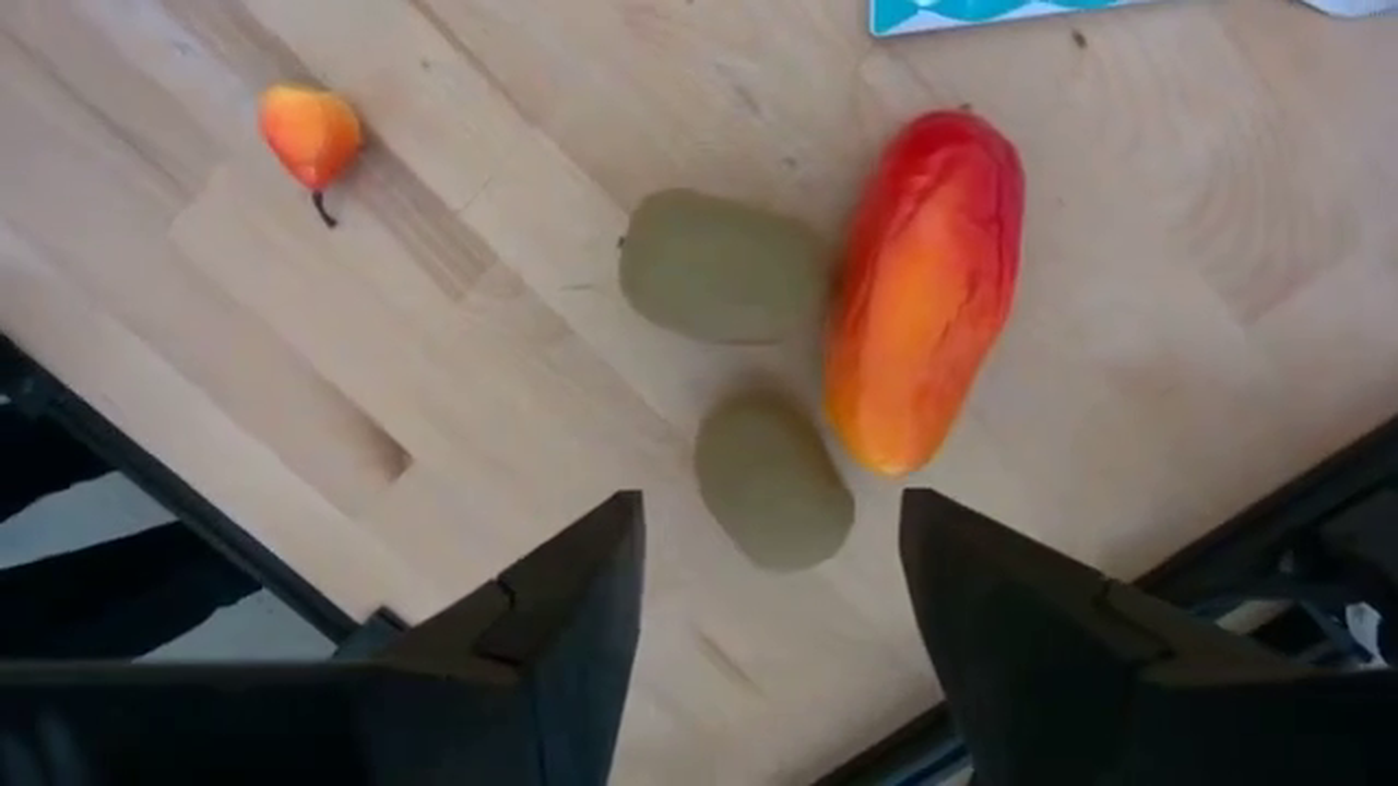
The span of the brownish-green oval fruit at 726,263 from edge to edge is 0.048 m.
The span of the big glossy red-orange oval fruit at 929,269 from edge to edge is 0.061 m.
